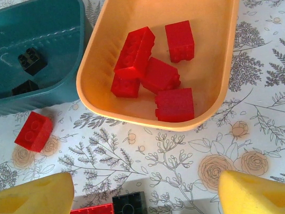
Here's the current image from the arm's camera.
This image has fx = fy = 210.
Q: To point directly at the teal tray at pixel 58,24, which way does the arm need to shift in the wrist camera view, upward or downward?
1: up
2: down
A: 1
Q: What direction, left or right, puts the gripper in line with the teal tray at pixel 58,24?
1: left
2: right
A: 1
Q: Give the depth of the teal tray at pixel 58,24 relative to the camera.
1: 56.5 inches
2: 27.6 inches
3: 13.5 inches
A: 3
